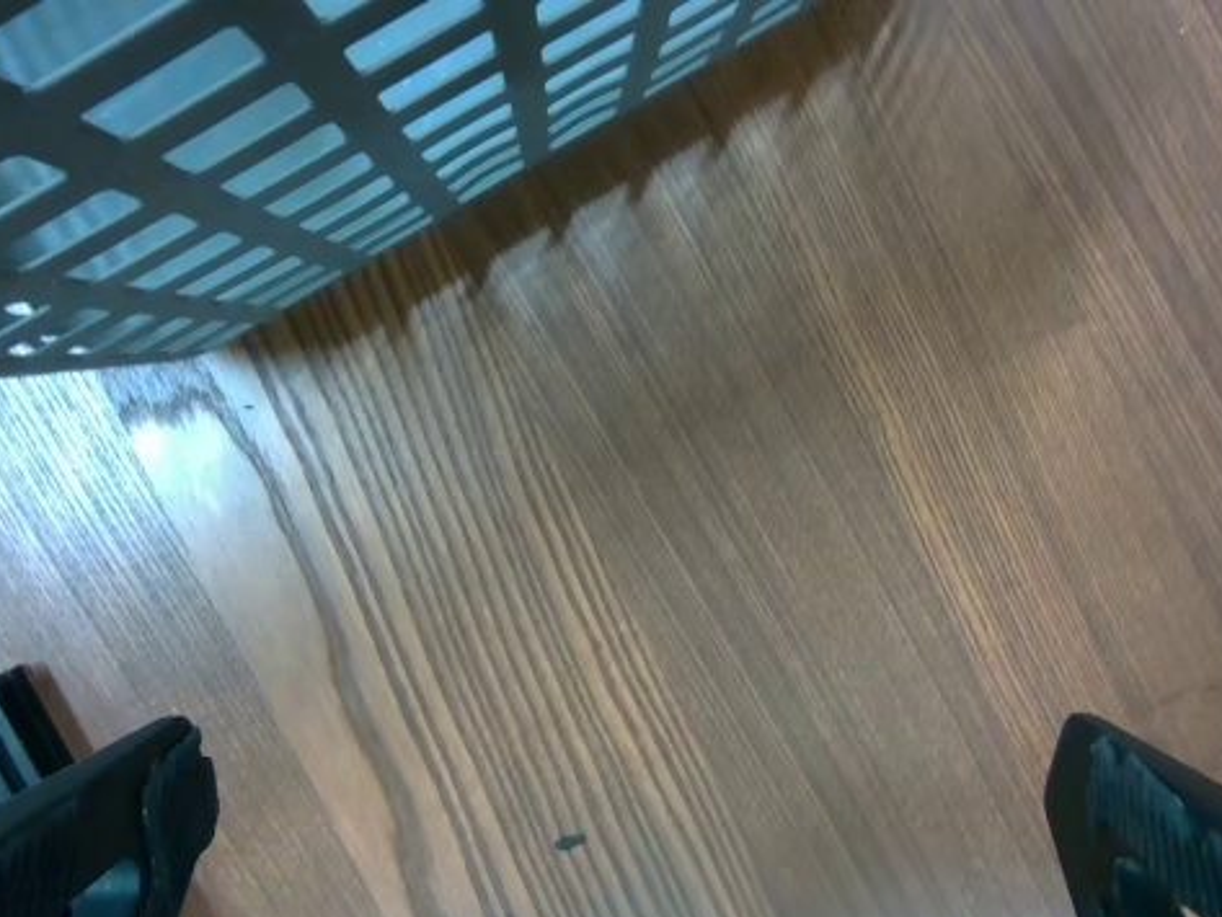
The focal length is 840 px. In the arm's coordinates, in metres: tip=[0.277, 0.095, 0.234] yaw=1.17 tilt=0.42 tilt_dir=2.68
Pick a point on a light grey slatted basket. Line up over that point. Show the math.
Light grey slatted basket: at (109, 169)
Going straight down, the gripper lands at: (613, 531)
Gap right in the image ≈ -0.084 m
Gap up in the image ≈ 0.081 m
Image right, in the arm's axes = (cos(yaw), sin(yaw)) = (cos(1.17), sin(1.17)) = (0.390, 0.921)
Image up, in the arm's axes = (-sin(yaw), cos(yaw)) = (-0.921, 0.390)
Move = gap right · image right + gap up · image up = -0.084 · (0.390, 0.921) + 0.081 · (-0.921, 0.390) = (-0.107, -0.046) m
New position = tip + move = (0.277, 0.095) + (-0.107, -0.046) = (0.170, 0.049) m
Length of the move = √((-0.107)² + (-0.046)²) = 0.116 m
Already lined up (within 0.02 m)? 0.116 ≥ 0.02, so no
